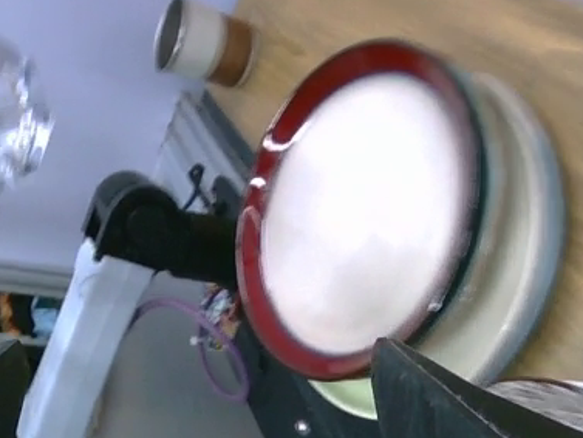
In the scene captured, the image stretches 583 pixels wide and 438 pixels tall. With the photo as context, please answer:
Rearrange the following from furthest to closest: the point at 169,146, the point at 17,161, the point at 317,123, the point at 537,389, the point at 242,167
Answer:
the point at 169,146 > the point at 242,167 > the point at 317,123 > the point at 17,161 > the point at 537,389

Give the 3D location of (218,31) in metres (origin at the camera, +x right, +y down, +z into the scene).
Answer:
(-0.071, -0.179, 0.596)

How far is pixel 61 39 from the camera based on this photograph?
2.242ft

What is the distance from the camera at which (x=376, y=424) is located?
1.259ft

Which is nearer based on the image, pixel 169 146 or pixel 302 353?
pixel 302 353

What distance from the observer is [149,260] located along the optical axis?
49.7cm

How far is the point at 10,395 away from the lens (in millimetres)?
128

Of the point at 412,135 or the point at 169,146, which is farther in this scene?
the point at 169,146

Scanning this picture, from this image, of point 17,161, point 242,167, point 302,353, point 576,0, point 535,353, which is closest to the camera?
point 17,161

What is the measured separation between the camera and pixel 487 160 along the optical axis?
0.982 ft

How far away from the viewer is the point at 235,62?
0.61 meters

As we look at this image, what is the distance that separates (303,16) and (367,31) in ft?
0.34

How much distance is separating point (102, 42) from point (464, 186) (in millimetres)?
534

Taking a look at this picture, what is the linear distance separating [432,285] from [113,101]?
552 mm

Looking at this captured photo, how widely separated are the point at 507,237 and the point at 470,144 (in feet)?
0.15

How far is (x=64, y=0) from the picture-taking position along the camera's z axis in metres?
0.66

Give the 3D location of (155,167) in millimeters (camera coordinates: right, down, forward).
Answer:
(-184, -69, 814)

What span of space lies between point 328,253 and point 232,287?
0.648 feet

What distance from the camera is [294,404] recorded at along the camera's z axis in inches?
18.04

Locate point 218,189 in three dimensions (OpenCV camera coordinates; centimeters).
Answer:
(-7.7, -3.0, 63.4)

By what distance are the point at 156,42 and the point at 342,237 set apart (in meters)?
0.36

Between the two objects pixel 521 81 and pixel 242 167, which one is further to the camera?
pixel 242 167

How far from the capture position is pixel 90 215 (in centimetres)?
51.8
